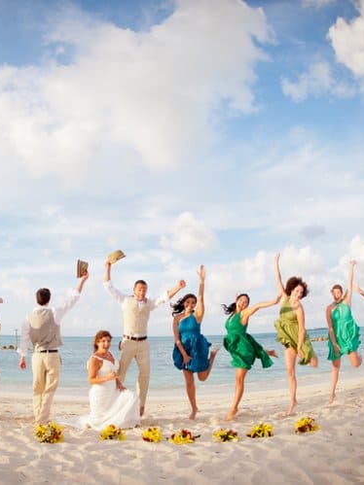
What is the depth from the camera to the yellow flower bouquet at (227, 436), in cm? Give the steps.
Edges: (212, 436), (237, 433)
Real span across the line of sight ~ 35.2 cm
Apparent span = sqrt((237 - 212)**2 + (436 - 433)**2) = 25 px
Focal length ~ 400 px
Distance from the camera = focal length * real span / apparent span = 400 * 35.2 / 25 = 563.2 cm
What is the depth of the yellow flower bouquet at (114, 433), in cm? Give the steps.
Edges: (100, 433), (125, 433)
Real span across the line of sight ~ 36.3 cm
Apparent span = 125 - 100 = 25 px
Distance from the camera = focal length * real span / apparent span = 400 * 36.3 / 25 = 580.8 cm
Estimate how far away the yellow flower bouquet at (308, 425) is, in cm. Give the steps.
Edges: (294, 429), (320, 425)
Real span across the line of sight ~ 37.3 cm
Apparent span = sqrt((320 - 294)**2 + (429 - 425)**2) = 26 px
Distance from the camera = focal length * real span / apparent span = 400 * 37.3 / 26 = 573.8 cm
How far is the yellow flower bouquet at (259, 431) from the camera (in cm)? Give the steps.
Edges: (246, 434), (273, 432)
Real span across the line of sight ~ 38.8 cm
Apparent span = sqrt((273 - 246)**2 + (434 - 432)**2) = 27 px
Distance from the camera = focal length * real span / apparent span = 400 * 38.8 / 27 = 574.8 cm
